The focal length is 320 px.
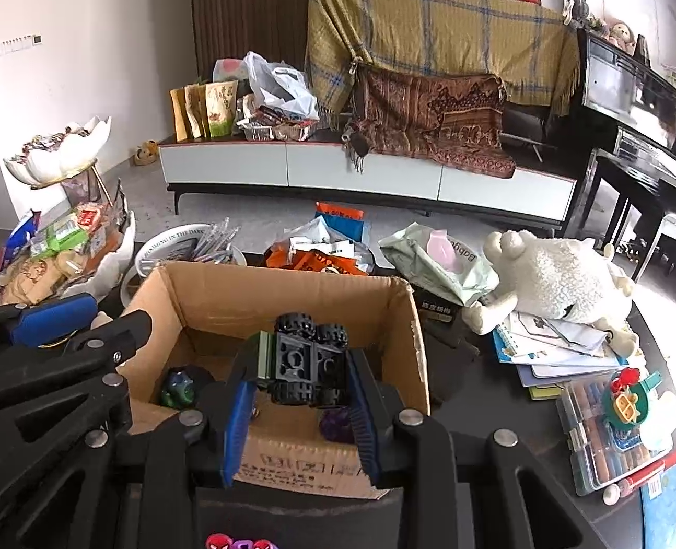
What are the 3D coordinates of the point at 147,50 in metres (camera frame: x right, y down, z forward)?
(-1.735, -2.149, 2.087)

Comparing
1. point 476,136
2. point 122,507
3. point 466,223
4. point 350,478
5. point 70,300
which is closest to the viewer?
point 122,507

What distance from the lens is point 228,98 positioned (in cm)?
126.4

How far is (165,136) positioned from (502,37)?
10.137 feet

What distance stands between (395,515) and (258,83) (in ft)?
4.958

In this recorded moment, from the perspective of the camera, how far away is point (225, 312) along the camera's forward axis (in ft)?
0.944

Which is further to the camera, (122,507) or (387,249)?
(387,249)

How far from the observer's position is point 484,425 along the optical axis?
31.1 cm

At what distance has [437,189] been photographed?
1.267 metres

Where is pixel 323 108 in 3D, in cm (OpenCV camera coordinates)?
(-5.1, -74.8, 131.2)

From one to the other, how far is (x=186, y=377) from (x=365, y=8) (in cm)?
145.9

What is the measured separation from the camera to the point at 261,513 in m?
0.233

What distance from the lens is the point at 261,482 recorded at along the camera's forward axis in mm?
237

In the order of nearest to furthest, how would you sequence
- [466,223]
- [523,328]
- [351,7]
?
[523,328], [351,7], [466,223]

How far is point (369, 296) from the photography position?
0.271m

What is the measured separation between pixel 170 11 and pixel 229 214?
2.777m

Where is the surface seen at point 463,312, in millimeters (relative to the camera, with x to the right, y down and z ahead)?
(157, 46, 377)

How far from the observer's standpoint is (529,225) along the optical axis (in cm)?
128.2

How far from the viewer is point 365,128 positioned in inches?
51.30

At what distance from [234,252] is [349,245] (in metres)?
0.212

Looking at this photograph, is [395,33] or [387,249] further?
[395,33]

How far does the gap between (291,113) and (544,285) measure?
123.5 cm

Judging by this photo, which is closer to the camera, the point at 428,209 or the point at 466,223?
the point at 428,209
